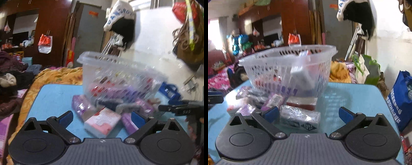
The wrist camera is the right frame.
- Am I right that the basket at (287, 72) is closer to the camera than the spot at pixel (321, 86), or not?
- Yes.
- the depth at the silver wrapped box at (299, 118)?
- The depth is 14.9 centimetres.
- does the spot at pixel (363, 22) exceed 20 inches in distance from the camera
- Yes.
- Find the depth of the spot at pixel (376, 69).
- 58.2 centimetres, roughly.
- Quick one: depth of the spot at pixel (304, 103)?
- I'd estimate 17.0 centimetres.
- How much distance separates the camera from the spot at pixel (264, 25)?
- Somewhere near 259.9 centimetres.
